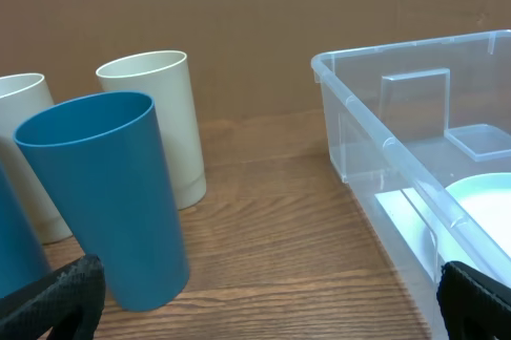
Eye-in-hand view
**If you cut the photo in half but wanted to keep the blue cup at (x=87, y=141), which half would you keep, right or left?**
left

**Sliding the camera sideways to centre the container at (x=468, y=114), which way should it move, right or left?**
right

